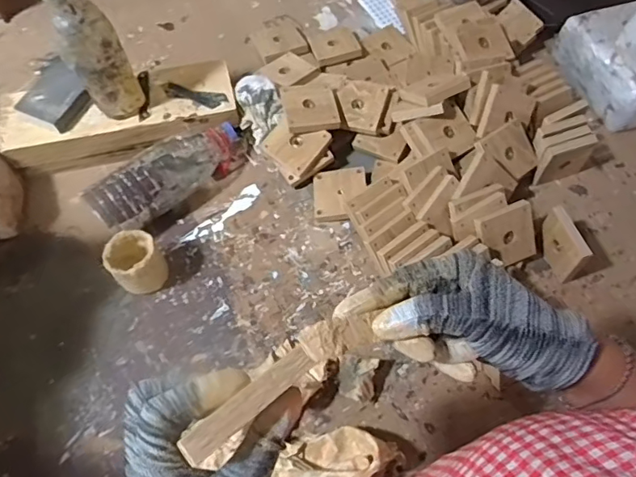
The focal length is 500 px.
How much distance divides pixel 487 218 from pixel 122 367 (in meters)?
0.52

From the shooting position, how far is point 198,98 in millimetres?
800

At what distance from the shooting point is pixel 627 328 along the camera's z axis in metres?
0.68

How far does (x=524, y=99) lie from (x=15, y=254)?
79.9 cm

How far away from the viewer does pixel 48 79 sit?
76.7 centimetres

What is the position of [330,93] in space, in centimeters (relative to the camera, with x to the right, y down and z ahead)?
(2.0, -23.2, 80.6)

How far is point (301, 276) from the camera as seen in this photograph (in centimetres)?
72.9

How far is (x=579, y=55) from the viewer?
0.85m

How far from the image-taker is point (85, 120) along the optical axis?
0.79 metres

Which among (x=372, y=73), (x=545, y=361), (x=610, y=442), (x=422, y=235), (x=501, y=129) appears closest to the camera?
(x=610, y=442)

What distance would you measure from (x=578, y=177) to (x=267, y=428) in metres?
0.73

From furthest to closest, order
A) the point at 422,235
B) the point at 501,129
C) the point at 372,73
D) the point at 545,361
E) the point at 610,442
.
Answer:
the point at 372,73 > the point at 501,129 > the point at 422,235 > the point at 545,361 > the point at 610,442

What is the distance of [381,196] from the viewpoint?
0.72 metres

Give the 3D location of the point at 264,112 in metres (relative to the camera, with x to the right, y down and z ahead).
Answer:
(-0.083, -0.199, 0.807)

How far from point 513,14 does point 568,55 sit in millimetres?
130

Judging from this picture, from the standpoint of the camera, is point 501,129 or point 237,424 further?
point 501,129

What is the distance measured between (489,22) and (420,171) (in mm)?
317

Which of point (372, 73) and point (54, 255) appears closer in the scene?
point (54, 255)

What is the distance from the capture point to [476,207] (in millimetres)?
681

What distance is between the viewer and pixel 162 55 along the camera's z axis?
0.94 m

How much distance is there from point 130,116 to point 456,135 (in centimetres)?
49.7

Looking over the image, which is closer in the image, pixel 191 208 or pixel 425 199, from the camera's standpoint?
pixel 425 199

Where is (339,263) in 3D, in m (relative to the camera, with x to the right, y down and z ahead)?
(0.033, 0.037, 0.738)
